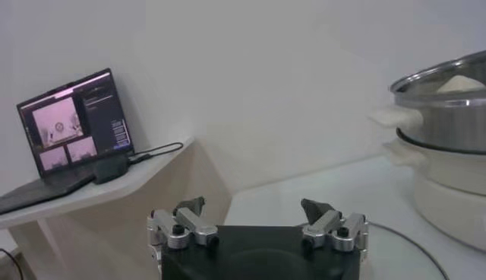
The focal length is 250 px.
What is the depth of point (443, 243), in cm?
35.6
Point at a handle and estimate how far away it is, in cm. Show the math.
Position in the image: (393, 116)
Edge pixels: (370, 115), (422, 119)
Apparent size = sqrt((422 - 370)**2 + (119 - 115)**2) = 52 px
Actual size ~ 7.0 cm
Distance = focal length * actual size / apparent size = 250 * 7.0 / 52 = 33.7 cm
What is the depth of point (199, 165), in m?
0.754
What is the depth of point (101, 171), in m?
0.488
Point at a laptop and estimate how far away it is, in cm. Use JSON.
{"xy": [73, 116], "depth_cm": 73.0}
